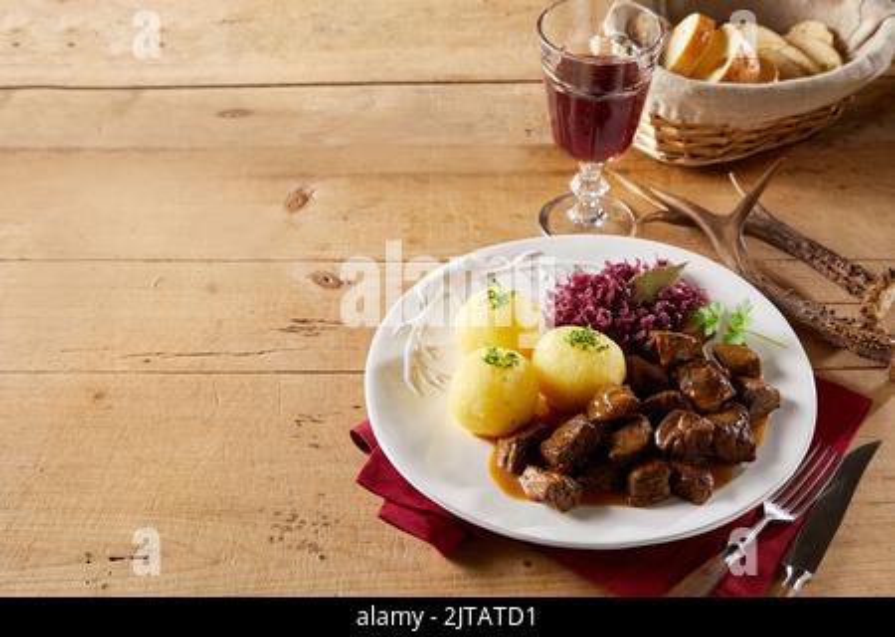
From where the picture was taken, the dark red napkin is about 98.7 cm away.
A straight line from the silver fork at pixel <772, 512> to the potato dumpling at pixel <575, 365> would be 14.4 cm long.
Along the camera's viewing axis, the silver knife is 99.6 cm out.
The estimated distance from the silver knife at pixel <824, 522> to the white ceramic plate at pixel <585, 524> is 14.3 cm.
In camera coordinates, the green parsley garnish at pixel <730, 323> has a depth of 108.7 cm.
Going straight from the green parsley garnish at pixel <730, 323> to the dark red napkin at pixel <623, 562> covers 18.8 cm.
